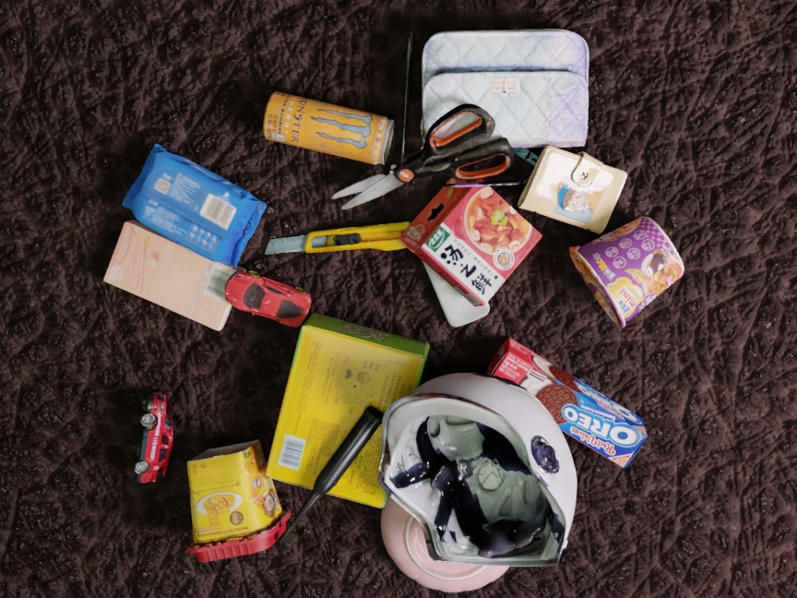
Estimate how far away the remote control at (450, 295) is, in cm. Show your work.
Opposite edges: (424, 265), (490, 309)
True span parallel to the image plane ≈ 9.7 cm
Span in pixels = √((490 - 424)² + (309 - 265)²) = 79 px
Focal length ≈ 850 px
Depth = focal length · true span / span in pixels = 850 · 9.7 / 79 = 104.4 cm
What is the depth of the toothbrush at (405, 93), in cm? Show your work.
Opposite edges: (413, 32), (396, 170)
True span parallel to the image plane ≈ 16.6 cm
Span in pixels = √((413 - 396)² + (170 - 32)²) = 139 px
Depth = focal length · true span / span in pixels = 850 · 16.6 / 139 = 101.5 cm
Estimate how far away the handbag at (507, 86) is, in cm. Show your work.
Opposite edges: (422, 88), (588, 88)
True span parallel to the image plane ≈ 19.0 cm
Span in pixels = 588 - 422 = 166 px
Depth = focal length · true span / span in pixels = 850 · 19.0 / 166 = 97.3 cm
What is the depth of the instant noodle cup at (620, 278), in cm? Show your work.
Opposite edges: (574, 246), (624, 327)
True span parallel to the image plane ≈ 11.2 cm
Span in pixels = √((624 - 574)² + (327 - 246)²) = 95 px
Depth = focal length · true span / span in pixels = 850 · 11.2 / 95 = 100.2 cm
